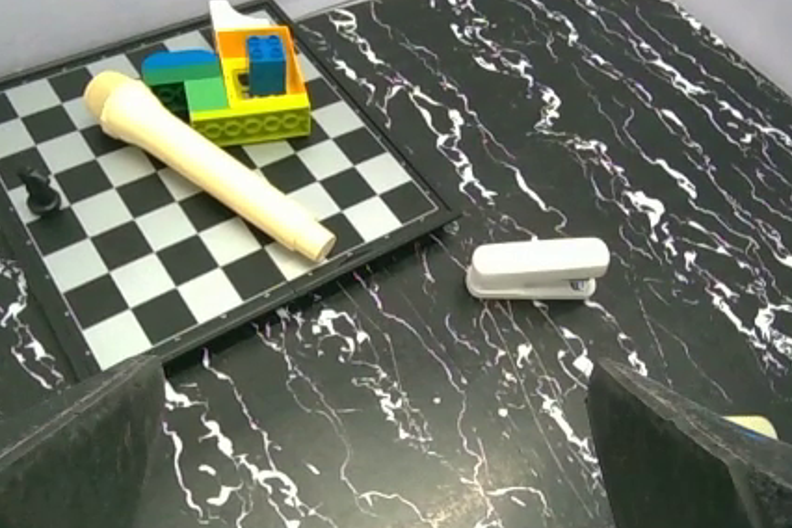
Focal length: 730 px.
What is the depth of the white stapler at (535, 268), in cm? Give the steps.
Actual span ≈ 10.5 cm
Endpoints: (469, 268), (607, 268)
Span in the image = 607 - 469 = 138 px
Depth = focal length * actual span / span in the image = 730 * 10.5 / 138 = 55.5 cm
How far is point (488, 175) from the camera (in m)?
0.656
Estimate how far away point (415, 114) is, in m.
0.687
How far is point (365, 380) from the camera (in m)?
0.530
